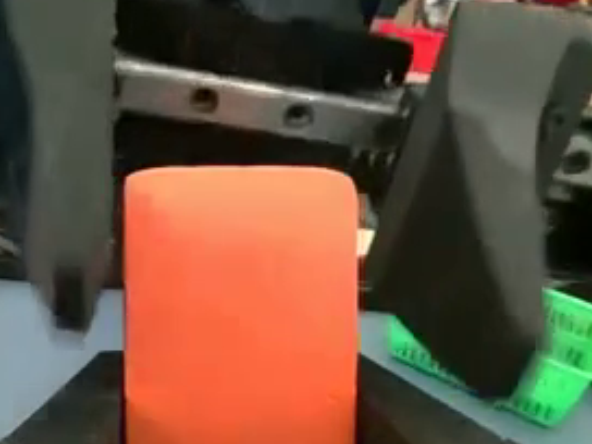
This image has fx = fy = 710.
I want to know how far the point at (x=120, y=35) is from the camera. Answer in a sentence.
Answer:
Relative to the camera, the point at (x=120, y=35) sits at a depth of 15.4 cm.
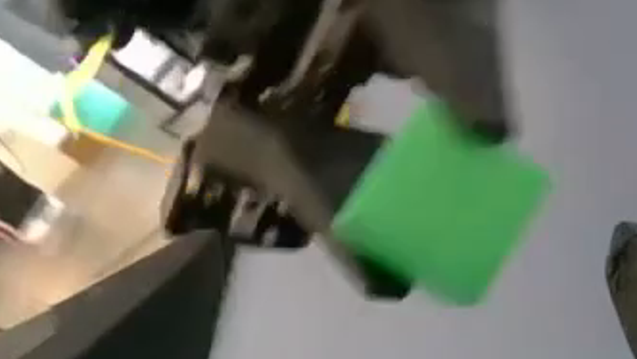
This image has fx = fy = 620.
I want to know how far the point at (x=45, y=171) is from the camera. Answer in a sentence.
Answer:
Relative to the camera, the point at (x=45, y=171) sits at a depth of 462.9 cm.
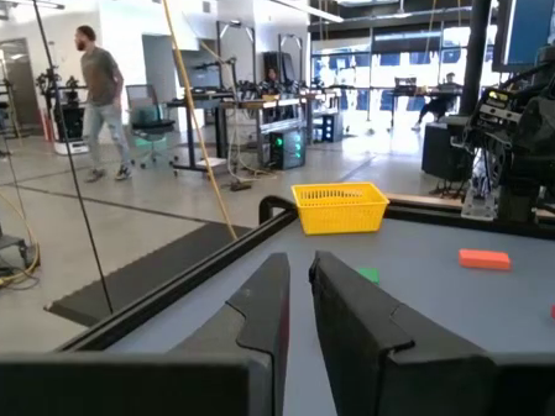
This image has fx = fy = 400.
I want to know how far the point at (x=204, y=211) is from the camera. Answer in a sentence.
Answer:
Relative to the camera, the point at (x=204, y=211) sits at a depth of 354.4 cm.
